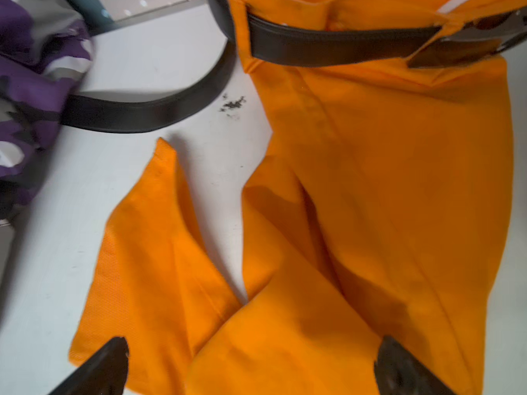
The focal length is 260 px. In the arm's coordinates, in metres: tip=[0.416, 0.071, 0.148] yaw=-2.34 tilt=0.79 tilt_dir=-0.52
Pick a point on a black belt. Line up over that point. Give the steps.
Black belt: pixel (286, 45)
Where the gripper would land: (279, 326)
Gap right in the image ≈ 0.011 m
Gap up in the image ≈ 0.174 m
Image right, in the arm's axes = (cos(yaw), sin(yaw)) = (cos(-2.34), sin(-2.34)) = (-0.696, -0.718)
Image up, in the arm's axes = (-sin(yaw), cos(yaw)) = (0.718, -0.696)
Move = gap right · image right + gap up · image up = 0.011 · (-0.696, -0.718) + 0.174 · (0.718, -0.696) = (0.117, -0.129) m
New position = tip + move = (0.416, 0.071) + (0.117, -0.129) = (0.533, -0.058) m
Distance to move = √(0.117² + (-0.129)²) = 0.174 m
Lined up before the move (within 0.02 m)? 0.174 ≥ 0.02, so no
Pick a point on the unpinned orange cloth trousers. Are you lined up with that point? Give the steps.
Unpinned orange cloth trousers: pixel (376, 198)
Where the gripper would land: (279, 326)
Gap right in the image ≈ 0.066 m
Gap up in the image ≈ 0.076 m
Image right, in the arm's axes = (cos(yaw), sin(yaw)) = (cos(-2.34), sin(-2.34)) = (-0.696, -0.718)
Image up, in the arm's axes = (-sin(yaw), cos(yaw)) = (0.718, -0.696)
Move = gap right · image right + gap up · image up = 0.066 · (-0.696, -0.718) + 0.076 · (0.718, -0.696) = (0.009, -0.100) m
New position = tip + move = (0.416, 0.071) + (0.009, -0.100) = (0.425, -0.029) m
Distance to move = √(0.009² + (-0.100)²) = 0.100 m
Lined up (within 0.02 m)? 0.100 ≥ 0.02, so no
